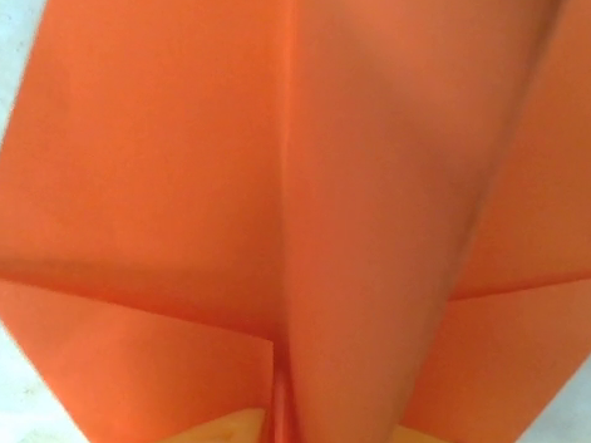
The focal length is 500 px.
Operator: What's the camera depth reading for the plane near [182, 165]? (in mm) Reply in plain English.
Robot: Along the camera's viewing axis, the plane near [182, 165] is 88 mm out.
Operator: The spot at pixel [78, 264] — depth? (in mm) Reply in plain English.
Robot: Relative to the camera, the spot at pixel [78, 264] sits at a depth of 93 mm.
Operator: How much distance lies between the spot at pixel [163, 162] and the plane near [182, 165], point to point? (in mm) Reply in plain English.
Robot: The estimated distance from the plane near [182, 165] to the spot at pixel [163, 162] is 3 mm.
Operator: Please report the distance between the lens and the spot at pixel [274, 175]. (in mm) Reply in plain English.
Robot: The picture puts the spot at pixel [274, 175] at a depth of 88 mm.
